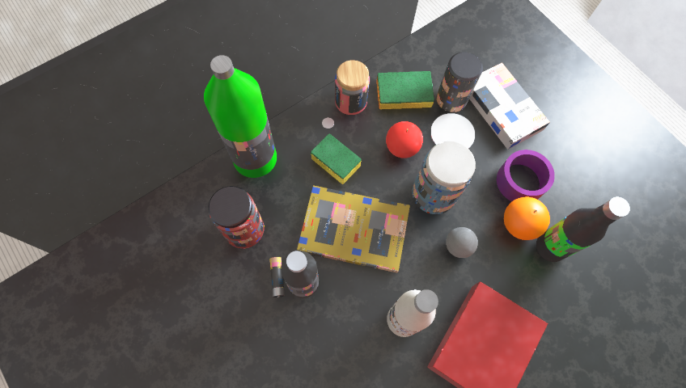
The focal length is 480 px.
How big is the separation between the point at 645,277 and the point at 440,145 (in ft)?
1.542

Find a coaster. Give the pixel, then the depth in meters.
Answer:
[452,129], 0.995 meters

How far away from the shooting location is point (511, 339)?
80.3cm

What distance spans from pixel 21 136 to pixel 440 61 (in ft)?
2.914

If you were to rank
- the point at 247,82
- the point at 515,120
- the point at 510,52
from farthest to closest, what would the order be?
the point at 510,52 → the point at 515,120 → the point at 247,82

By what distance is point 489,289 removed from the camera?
83.1 cm

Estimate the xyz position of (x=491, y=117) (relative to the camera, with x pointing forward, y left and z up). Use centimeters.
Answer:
(98.3, -30.3, 15.6)

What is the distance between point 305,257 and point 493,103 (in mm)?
531

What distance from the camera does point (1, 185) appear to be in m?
1.049

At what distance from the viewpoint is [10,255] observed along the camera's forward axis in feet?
4.989

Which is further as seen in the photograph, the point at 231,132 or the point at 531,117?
the point at 531,117

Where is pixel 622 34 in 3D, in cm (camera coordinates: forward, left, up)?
(178.5, -103.7, 59.3)

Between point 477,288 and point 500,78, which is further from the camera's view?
point 500,78

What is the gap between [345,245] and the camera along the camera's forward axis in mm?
892

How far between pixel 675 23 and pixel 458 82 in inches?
46.34

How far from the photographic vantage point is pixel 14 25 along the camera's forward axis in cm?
183.2

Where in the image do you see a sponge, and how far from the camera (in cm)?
(336, 158), 93.5 cm

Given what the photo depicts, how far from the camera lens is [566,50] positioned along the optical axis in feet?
3.530

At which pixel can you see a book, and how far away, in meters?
(354, 229), 0.903 meters

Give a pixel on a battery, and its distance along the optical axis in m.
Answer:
(277,277), 0.863 m

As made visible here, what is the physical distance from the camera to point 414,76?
101.1 cm
